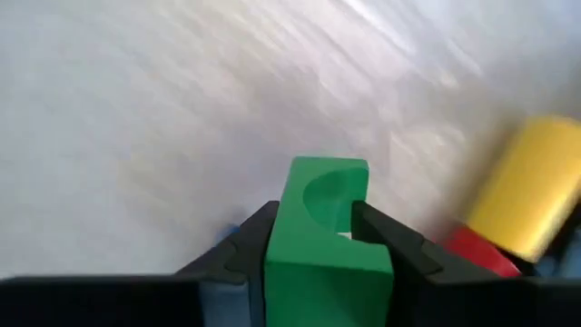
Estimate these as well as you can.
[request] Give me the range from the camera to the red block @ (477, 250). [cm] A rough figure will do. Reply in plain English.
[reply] The red block @ (477, 250) appears at a camera distance of 15 cm.
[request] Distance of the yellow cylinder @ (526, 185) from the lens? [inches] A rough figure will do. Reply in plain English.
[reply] From the lens, the yellow cylinder @ (526, 185) is about 5 in away.
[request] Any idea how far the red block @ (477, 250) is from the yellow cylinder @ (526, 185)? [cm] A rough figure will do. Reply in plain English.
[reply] The red block @ (477, 250) and the yellow cylinder @ (526, 185) are 4 cm apart.
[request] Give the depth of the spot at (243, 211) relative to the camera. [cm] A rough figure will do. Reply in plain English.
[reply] Measured from the camera, the spot at (243, 211) is 16 cm away.
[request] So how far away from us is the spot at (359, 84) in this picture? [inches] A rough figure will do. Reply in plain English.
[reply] The spot at (359, 84) lies at roughly 6 in from the camera.
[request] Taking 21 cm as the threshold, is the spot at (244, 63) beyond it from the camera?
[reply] no
